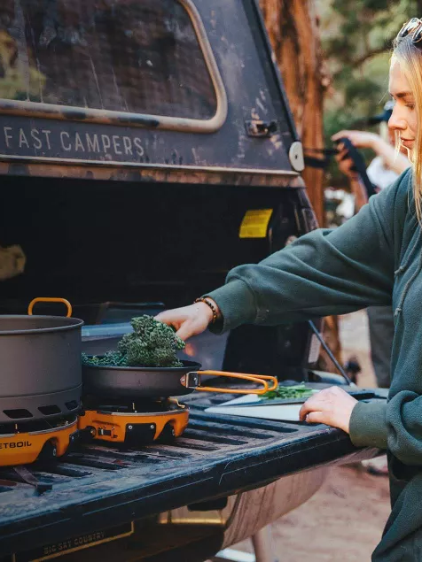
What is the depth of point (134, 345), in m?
2.22
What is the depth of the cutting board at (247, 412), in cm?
251.2
